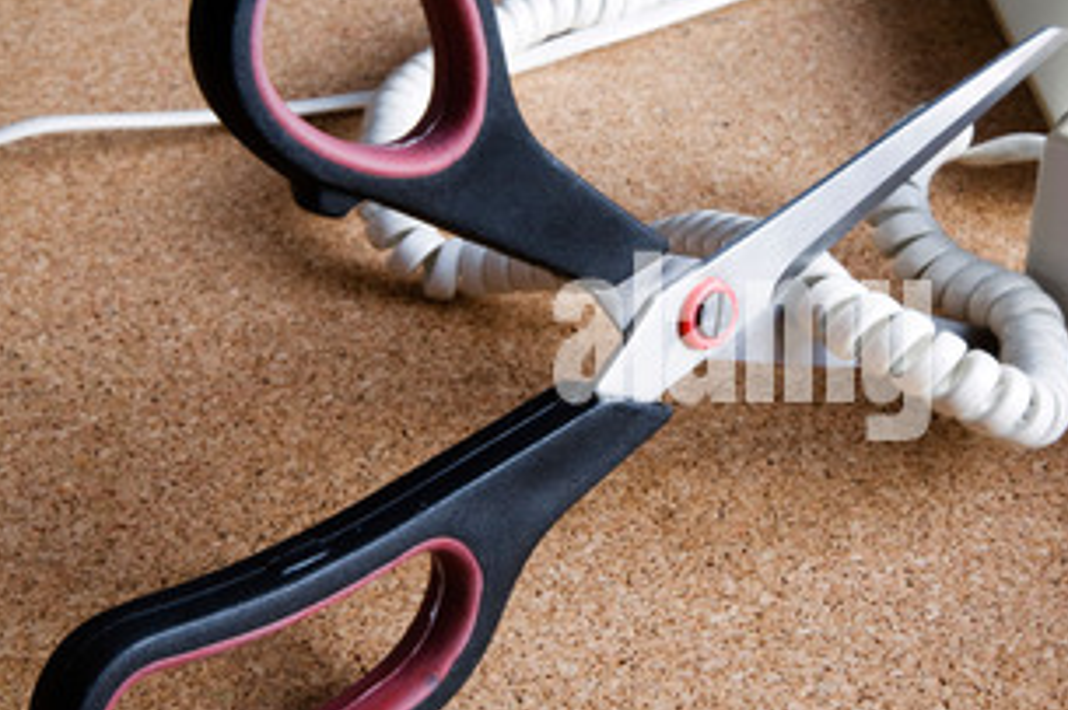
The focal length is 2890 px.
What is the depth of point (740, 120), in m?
0.624
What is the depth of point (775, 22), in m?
0.654
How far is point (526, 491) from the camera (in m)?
0.484
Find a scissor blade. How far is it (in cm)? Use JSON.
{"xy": [803, 229], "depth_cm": 51.9}
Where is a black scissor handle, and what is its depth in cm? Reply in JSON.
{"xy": [313, 575], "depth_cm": 45.1}
